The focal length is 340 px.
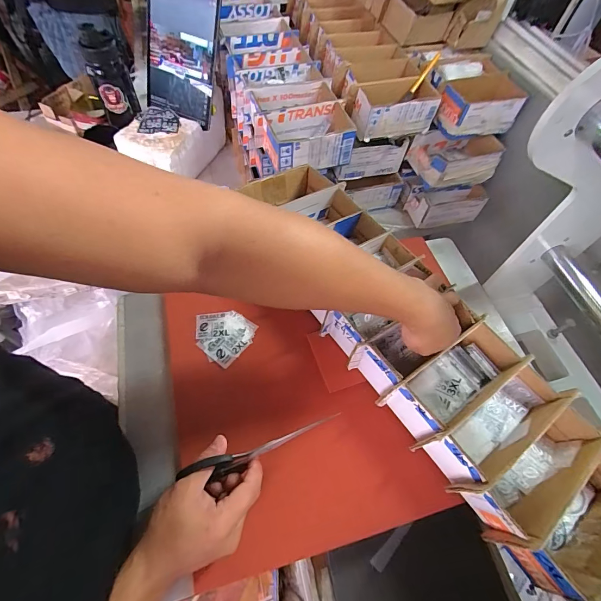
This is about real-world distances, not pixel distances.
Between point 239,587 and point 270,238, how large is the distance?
3.842 ft

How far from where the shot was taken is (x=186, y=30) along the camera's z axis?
2.328 ft

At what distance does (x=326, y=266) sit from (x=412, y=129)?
0.593m

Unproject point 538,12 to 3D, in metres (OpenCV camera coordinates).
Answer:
(0.541, -0.653, 0.773)

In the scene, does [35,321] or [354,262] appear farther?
[35,321]

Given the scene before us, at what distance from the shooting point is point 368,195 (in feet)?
2.558

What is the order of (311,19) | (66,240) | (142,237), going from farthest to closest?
(311,19), (142,237), (66,240)

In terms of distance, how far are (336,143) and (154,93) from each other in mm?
478

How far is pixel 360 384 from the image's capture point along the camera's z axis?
1.537 ft

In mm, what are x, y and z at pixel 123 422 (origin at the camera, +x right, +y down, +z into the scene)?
(-229, 157, 439)

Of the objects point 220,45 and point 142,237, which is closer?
point 142,237

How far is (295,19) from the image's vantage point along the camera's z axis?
3.074ft

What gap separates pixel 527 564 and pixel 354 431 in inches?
8.47

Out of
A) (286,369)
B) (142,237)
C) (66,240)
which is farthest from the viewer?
(286,369)

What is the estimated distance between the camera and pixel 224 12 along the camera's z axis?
0.819 meters

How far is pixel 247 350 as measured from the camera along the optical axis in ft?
1.599

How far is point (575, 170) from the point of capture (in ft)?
1.307

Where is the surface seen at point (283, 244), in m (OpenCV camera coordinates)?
(-0.012, -0.041, 0.249)

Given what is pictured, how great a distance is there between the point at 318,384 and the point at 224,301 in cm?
19.0

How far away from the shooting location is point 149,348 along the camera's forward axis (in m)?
0.499

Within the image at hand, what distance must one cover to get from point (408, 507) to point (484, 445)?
4.60 inches

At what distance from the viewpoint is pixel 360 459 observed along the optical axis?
42.6cm

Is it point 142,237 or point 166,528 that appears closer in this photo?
point 142,237
